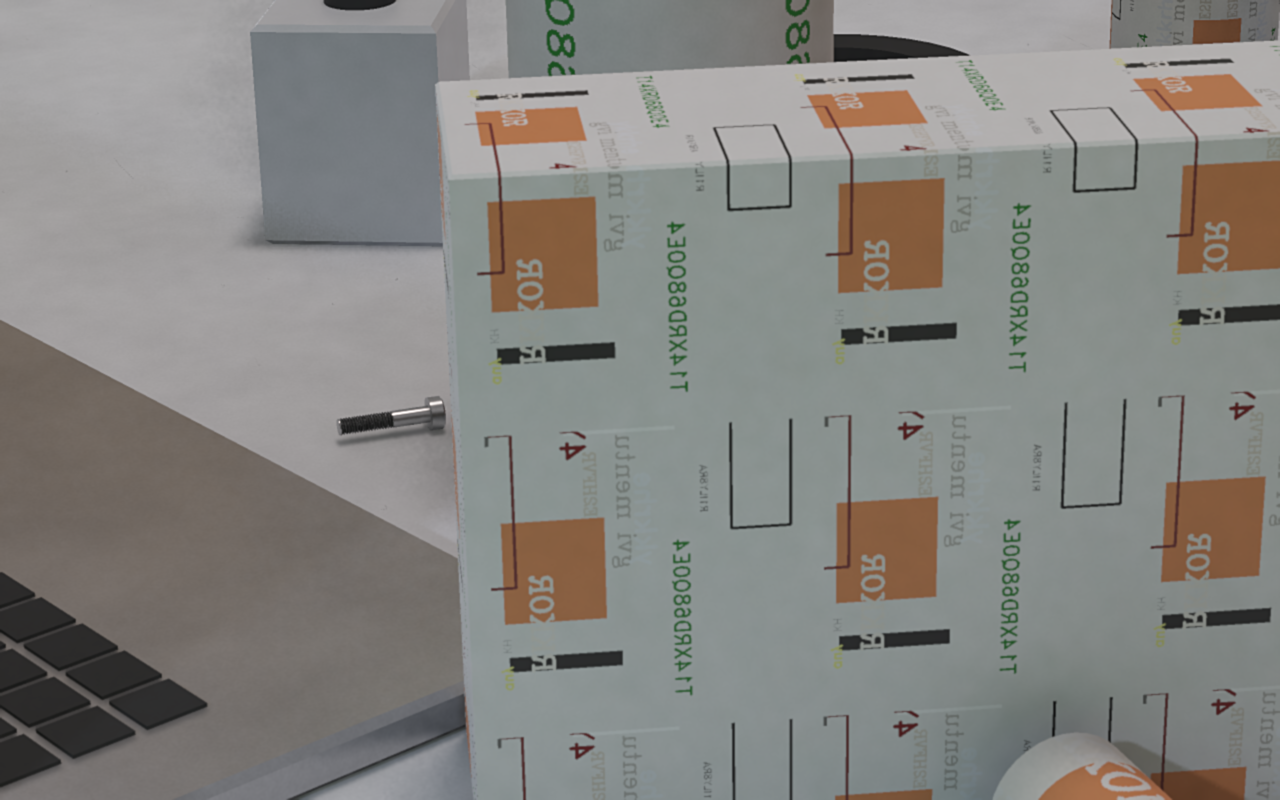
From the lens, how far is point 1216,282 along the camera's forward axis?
1.965ft

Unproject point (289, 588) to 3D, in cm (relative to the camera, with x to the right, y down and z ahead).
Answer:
(-8.6, 4.6, 73.6)

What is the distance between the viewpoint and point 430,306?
945 mm

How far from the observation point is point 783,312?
592 millimetres

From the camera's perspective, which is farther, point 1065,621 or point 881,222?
point 1065,621

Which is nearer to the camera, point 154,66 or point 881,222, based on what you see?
point 881,222

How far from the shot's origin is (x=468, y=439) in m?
0.595

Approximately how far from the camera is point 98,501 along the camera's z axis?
786 mm

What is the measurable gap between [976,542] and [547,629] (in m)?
0.089

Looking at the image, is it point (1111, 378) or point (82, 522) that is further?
point (82, 522)

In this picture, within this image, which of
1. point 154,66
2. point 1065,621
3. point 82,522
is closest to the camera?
point 1065,621

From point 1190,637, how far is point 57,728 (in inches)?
9.83

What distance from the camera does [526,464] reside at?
599 millimetres

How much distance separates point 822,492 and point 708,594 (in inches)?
1.25

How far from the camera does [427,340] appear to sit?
0.918 metres

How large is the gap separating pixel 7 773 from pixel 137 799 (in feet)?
0.103

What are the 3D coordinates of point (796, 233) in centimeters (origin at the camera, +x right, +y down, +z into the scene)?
(3.0, -3.2, 58.6)

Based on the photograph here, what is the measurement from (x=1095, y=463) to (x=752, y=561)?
2.85 inches

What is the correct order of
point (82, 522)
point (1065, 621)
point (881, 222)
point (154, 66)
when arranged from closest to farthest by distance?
point (881, 222) < point (1065, 621) < point (82, 522) < point (154, 66)

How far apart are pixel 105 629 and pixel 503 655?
0.471 ft

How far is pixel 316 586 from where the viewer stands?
0.737 m

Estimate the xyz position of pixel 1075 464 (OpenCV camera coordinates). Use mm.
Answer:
(88, 13, 611)

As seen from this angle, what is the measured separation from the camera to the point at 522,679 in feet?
2.025
